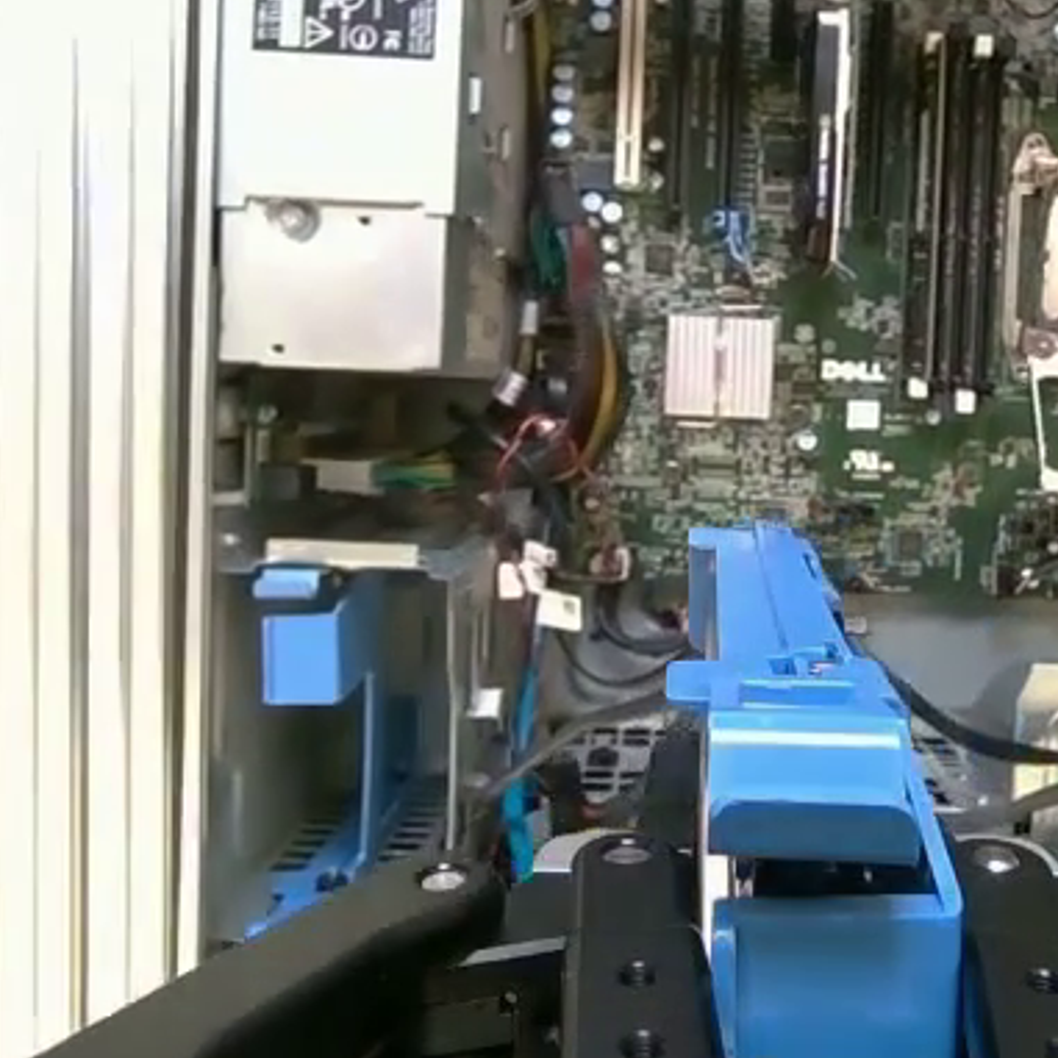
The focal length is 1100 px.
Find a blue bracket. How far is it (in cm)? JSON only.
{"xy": [834, 978], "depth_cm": 10.0}
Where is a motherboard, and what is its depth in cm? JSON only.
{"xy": [939, 176], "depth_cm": 45.9}
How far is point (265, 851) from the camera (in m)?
0.368
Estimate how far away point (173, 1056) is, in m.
0.080
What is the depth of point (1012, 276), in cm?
46.4
